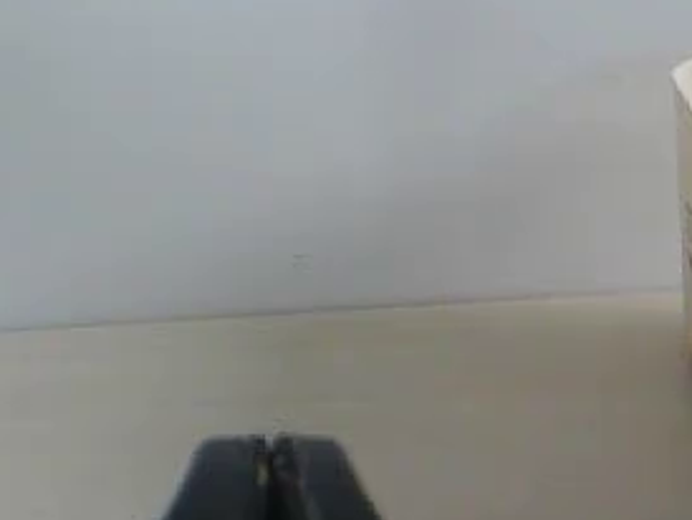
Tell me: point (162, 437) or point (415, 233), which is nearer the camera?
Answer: Point (162, 437) is closer to the camera.
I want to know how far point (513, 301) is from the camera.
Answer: Somewhere near 70.6 cm.
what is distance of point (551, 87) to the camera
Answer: I'd say 66.1 cm.
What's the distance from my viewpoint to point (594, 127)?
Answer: Depth: 67.1 cm.
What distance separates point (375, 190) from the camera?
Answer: About 68.3 cm.
